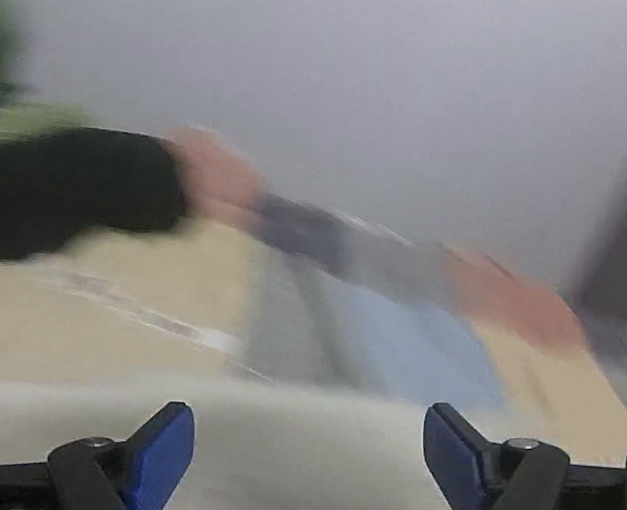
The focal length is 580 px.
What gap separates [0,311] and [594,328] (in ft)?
3.130

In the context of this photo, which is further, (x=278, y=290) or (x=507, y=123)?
(x=507, y=123)

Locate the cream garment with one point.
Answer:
(296, 436)

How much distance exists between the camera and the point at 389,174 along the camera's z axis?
1720mm

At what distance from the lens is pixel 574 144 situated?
163.2 cm

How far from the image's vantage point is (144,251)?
2.066 feet

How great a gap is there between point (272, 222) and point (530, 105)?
1103 mm

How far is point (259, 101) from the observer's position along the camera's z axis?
167.4cm

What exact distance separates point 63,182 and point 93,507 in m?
0.555

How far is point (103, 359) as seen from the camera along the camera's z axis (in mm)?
444

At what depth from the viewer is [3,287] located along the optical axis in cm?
46.7

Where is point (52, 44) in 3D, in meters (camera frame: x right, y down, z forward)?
(-0.835, -0.687, 1.653)

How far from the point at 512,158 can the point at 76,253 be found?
1413 millimetres

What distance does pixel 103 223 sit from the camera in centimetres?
60.3

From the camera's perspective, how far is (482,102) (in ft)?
5.286

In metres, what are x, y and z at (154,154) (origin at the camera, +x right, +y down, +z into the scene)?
(-0.196, -0.125, 0.694)

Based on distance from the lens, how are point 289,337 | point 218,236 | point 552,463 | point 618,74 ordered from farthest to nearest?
point 618,74
point 218,236
point 289,337
point 552,463

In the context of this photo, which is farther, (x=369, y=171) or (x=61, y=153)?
(x=369, y=171)
